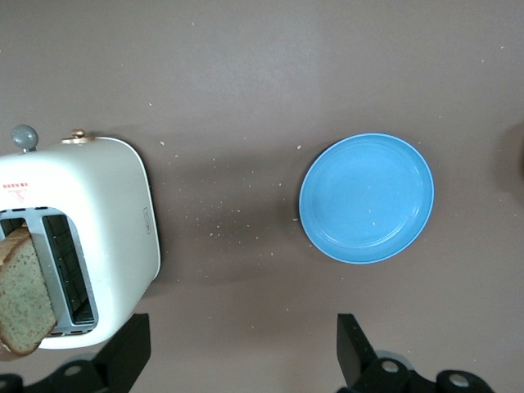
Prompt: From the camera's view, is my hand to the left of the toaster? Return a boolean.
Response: False

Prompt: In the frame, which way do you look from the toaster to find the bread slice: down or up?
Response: Down

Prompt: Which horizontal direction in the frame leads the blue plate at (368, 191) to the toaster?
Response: Left

